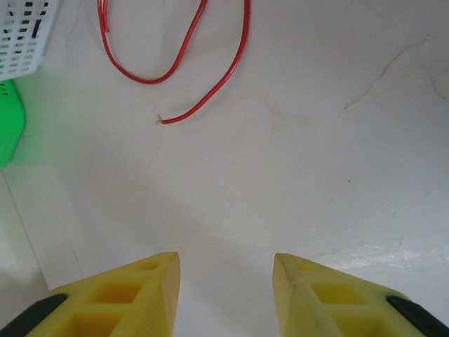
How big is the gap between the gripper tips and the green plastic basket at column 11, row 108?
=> Estimated at 429mm.
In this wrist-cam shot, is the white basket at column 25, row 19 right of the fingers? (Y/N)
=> N
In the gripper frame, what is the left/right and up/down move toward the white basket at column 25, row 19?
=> The gripper should go 186mm left and 82mm up.
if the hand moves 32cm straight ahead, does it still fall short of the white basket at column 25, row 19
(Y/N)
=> N
